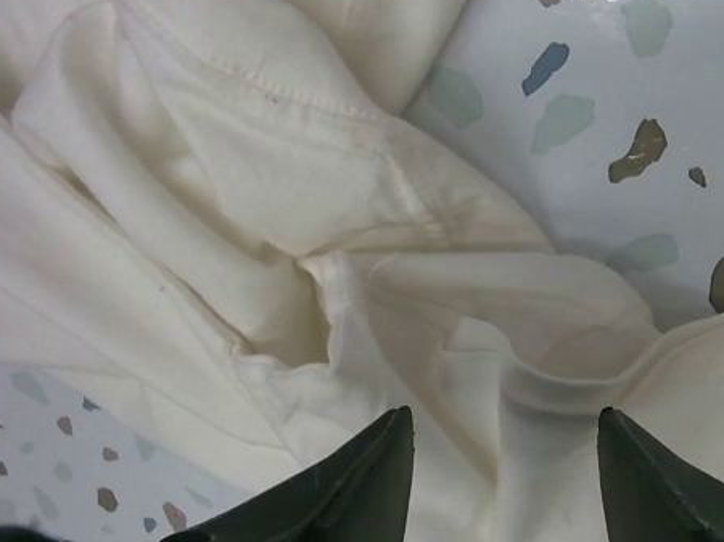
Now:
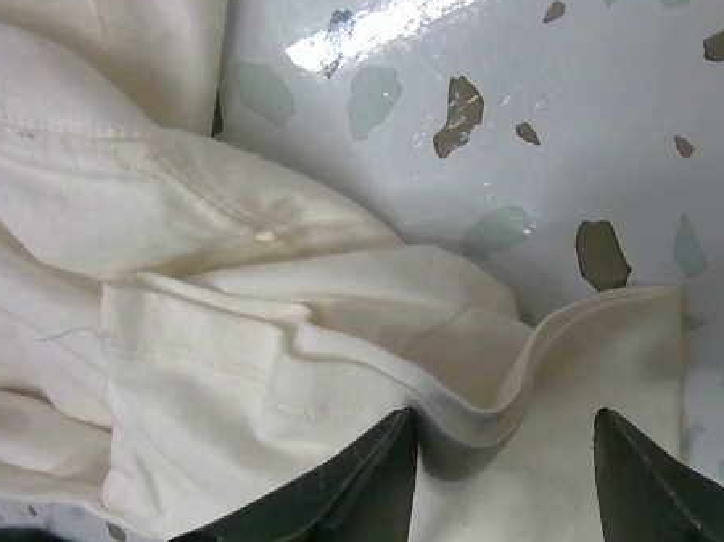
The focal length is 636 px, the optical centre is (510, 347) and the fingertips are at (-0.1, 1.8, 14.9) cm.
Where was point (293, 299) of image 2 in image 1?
[445, 290]
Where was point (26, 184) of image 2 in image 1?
[240, 142]
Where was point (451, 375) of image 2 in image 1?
[570, 375]
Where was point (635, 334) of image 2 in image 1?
out of view
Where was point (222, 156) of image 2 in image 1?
[434, 149]
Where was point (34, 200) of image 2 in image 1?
[245, 158]
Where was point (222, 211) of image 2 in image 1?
[421, 198]
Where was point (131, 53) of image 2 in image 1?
[360, 40]
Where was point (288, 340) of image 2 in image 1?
[445, 323]
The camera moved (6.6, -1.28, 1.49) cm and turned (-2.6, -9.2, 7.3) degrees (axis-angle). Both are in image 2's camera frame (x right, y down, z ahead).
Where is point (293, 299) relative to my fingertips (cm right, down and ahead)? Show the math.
In image 1: (445, 290)
Lens distortion: small
Without the rotation = (445, 290) rotated by (2.6, 9.2, -7.3) degrees = (538, 263)
Disparity in x = 538 − 293 = 245 px
Pixels from centre = 538 − 510 = 28 px
Depth = (focal length × move right − pixels from centre × move ahead) / disparity = (636 × 6.6 − 28 × 1.49) / 245 = (4197.6 − 41.72) / 245 = 4155.88 / 245 = 17.0 cm
Right of the camera = (x − centre x) × depth / focal length = (293 − 510) × 17.0 / 636 = -5.8 cm
Down from the camera = (y − centre y) × depth / focal length = (299 − 347) × 17.0 / 636 = -1.3 cm
From the fingertips = (right, down, depth) − fingertips = (-5.8, -1.3, 17.0) − (-0.1, 1.8, 14.9) = (-5.7, -3.1, 2.1) cm
If I closed now, would that point be between the fingertips? no
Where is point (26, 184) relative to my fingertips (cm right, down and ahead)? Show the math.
In image 1: (240, 142)
Lens distortion: small
Without the rotation = (240, 142) rotated by (2.6, 9.2, -7.3) degrees = (327, 151)
Disparity in x = 327 − 26 = 301 px
Pixels from centre = 327 − 510 = -183 px
Depth = (focal length × move right − pixels from centre × move ahead) / disparity = (636 × 6.6 − (-183) × 1.49) / 301 = (4197.6 − (-272.67)) / 301 = 4470.27 / 301 = 14.9 cm
Right of the camera ≈ -11.5 cm
Down from the camera ≈ -3.9 cm
From the fingertips = (right, down, depth) − fingertips = (-11.5, -3.9, 14.9) − (-0.1, 1.8, 14.9) = (-11.4, -5.7, 0.0) cm
If I closed now, would that point be between the fingertips? no
